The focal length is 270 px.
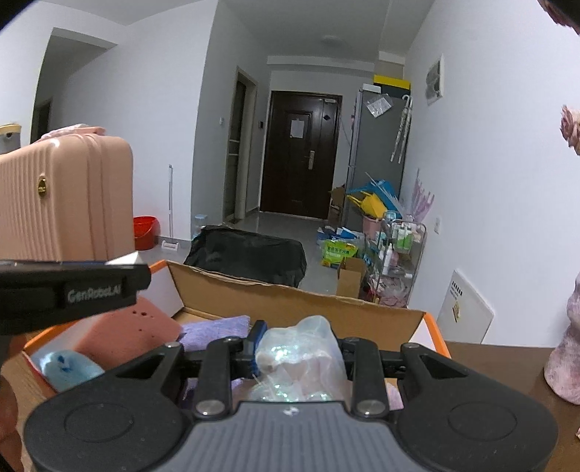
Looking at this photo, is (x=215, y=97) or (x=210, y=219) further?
(x=210, y=219)

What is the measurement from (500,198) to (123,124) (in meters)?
3.229

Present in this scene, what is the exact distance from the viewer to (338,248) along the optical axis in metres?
2.386

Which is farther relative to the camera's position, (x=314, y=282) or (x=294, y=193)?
(x=294, y=193)

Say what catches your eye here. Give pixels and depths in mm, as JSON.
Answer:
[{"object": "crinkly plastic bag", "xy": [301, 350], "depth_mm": 96}, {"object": "pink sponge", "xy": [126, 335], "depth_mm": 195}]

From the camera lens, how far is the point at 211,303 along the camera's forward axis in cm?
32.3

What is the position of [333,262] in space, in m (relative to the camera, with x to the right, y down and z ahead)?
(0.373, 0.222, 2.333)

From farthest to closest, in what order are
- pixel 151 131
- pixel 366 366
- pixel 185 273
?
1. pixel 151 131
2. pixel 185 273
3. pixel 366 366

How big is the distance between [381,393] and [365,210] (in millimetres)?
2452

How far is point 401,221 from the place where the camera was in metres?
1.658

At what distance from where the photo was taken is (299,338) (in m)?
0.103

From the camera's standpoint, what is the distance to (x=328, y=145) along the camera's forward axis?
13.956 feet

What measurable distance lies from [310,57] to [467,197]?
3.712 metres

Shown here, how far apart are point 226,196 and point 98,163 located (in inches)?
130.46

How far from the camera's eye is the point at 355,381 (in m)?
0.067

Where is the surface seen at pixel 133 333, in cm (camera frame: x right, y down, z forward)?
(-13.8, 8.2, 20.0)

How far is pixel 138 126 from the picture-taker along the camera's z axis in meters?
2.381

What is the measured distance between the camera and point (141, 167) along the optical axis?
2493 mm
